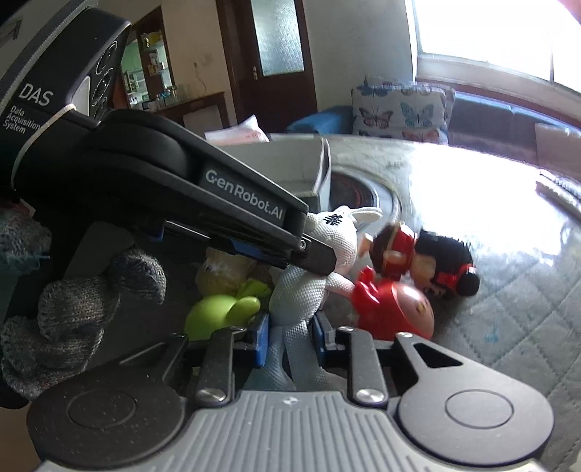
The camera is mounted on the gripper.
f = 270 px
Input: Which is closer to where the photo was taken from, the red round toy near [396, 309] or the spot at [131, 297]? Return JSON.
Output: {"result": "red round toy near [396, 309]"}
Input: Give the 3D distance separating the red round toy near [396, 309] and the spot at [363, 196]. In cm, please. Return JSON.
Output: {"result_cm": 22.2}
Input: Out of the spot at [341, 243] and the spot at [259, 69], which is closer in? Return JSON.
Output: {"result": "spot at [341, 243]"}
